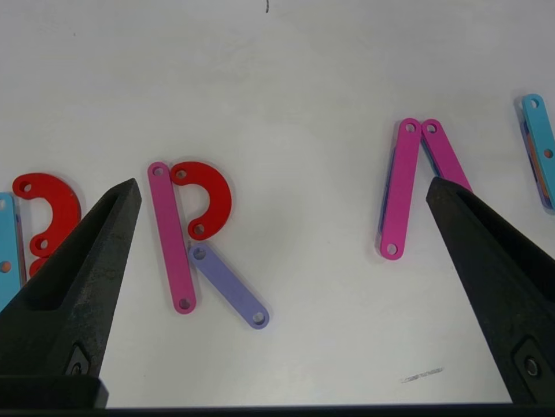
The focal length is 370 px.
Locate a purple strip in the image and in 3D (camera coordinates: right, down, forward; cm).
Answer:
[228, 286], at (-4.0, 6.4, 30.5)

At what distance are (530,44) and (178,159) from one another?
0.386 metres

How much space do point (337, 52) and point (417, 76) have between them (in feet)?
0.276

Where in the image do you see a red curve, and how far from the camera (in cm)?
(221, 198), 32.3 cm

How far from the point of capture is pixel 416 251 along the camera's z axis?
336 millimetres

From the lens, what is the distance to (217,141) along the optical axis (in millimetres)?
338

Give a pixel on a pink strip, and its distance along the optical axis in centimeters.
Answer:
(170, 237), 30.7 centimeters

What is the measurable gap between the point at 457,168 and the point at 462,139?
0.130ft

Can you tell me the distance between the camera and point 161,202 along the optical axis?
0.313 m

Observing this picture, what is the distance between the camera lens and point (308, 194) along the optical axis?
336 millimetres

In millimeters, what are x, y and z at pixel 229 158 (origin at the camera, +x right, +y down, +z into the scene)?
(-44, -45, 336)

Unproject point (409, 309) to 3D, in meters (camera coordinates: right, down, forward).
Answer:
(0.112, 0.086, 0.324)

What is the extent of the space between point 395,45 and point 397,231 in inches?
7.73

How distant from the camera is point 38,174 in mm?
304

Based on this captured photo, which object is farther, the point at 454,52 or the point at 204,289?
the point at 454,52

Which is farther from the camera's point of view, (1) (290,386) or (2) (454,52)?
(2) (454,52)

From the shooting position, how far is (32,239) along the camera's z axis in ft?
0.957

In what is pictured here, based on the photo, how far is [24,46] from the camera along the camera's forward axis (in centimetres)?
34.1

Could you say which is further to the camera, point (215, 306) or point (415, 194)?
point (415, 194)

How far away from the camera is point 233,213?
325 mm
